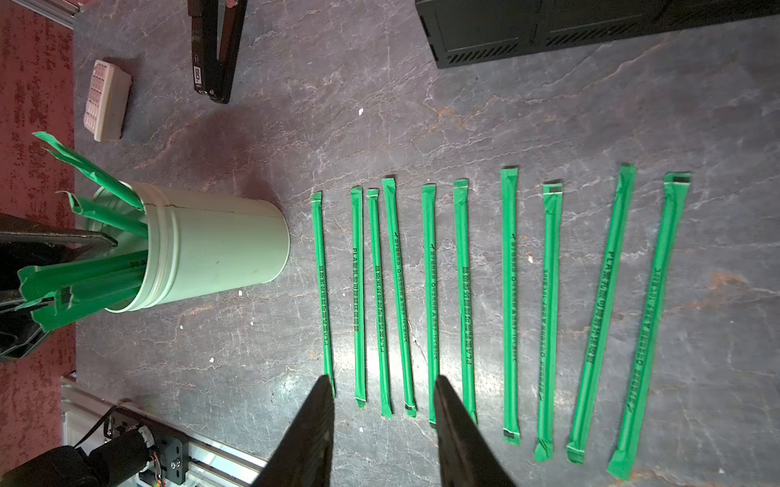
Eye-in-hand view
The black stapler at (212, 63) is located 448 millimetres from the end effector's fingertips.
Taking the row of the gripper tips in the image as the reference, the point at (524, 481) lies below it.
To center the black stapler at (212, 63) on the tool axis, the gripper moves 235 millimetres to the left and 120 millimetres up.
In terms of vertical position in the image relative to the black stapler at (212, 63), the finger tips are further down.
